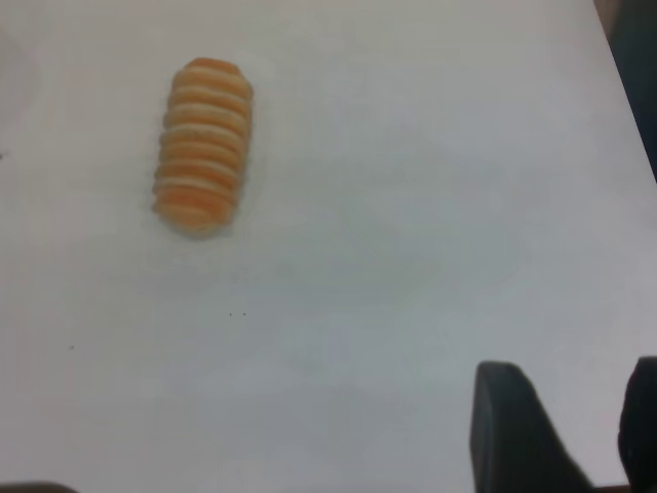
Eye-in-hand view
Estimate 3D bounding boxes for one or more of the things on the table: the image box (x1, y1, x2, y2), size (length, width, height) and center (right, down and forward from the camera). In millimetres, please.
- orange striped bread roll: [154, 59, 253, 234]; [140, 60, 42]; [-91, -73, 472] mm

